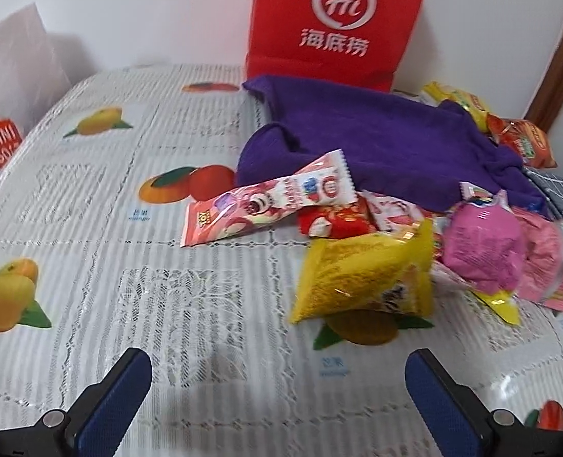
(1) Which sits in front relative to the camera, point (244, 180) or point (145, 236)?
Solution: Point (145, 236)
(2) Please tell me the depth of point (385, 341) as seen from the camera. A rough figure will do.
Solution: 7 in
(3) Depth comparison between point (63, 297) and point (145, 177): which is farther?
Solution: Point (145, 177)
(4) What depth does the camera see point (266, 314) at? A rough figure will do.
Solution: 7 in
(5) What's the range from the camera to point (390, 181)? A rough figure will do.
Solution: 10 in
